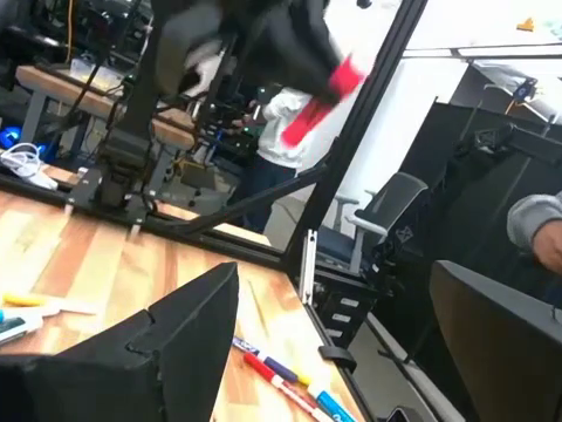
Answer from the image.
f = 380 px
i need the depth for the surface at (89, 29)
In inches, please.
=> 148.8 inches
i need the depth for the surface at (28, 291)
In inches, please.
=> 17.1 inches
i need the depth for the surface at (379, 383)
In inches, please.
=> 80.7 inches
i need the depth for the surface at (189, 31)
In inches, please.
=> 9.3 inches
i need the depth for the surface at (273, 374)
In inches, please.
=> 18.1 inches
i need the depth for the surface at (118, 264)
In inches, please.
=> 22.2 inches
